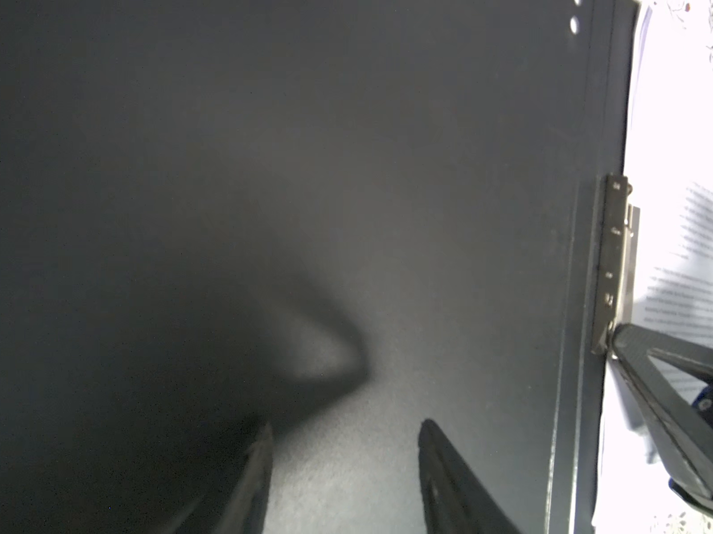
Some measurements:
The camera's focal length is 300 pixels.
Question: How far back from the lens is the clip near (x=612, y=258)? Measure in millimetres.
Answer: Around 167mm.

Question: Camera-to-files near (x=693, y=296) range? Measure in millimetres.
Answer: Around 215mm.

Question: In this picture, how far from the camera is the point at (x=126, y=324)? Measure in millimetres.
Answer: Around 71mm.

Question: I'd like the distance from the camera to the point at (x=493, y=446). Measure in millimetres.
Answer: Around 133mm.

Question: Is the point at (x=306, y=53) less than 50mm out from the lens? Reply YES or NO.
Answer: NO.

